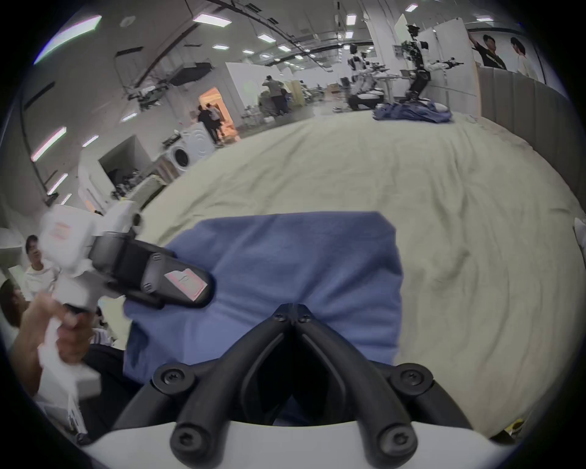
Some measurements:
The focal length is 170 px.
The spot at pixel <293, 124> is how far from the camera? Close to 84.2 cm.
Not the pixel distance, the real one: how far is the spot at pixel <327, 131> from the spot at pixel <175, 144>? I'd say 276.1 cm.
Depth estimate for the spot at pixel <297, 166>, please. The depth is 35.3 cm.
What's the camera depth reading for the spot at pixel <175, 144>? 211.2 cm or so.
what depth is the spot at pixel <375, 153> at Roughly 30.7 cm.
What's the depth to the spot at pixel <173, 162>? Roughly 240.0 cm from the viewpoint.
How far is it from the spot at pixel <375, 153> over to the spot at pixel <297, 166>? 16.9 cm or so.
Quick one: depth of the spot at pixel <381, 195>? Maybe 21.0 cm.
